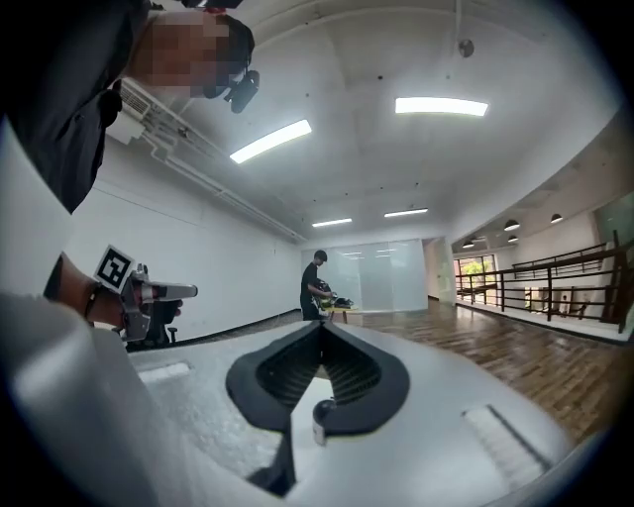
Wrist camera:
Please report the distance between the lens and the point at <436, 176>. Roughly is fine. The camera is 116 inches from the point at <436, 176>.
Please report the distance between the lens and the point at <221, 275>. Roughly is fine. The camera is 98 inches from the point at <221, 275>.
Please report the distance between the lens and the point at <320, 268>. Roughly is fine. The camera is 190 inches from the point at <320, 268>.
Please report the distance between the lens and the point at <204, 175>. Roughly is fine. The camera is 67 inches from the point at <204, 175>.
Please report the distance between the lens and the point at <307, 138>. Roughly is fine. The camera is 86 inches from the point at <307, 138>.
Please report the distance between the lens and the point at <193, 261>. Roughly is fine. The camera is 79 inches from the point at <193, 261>.
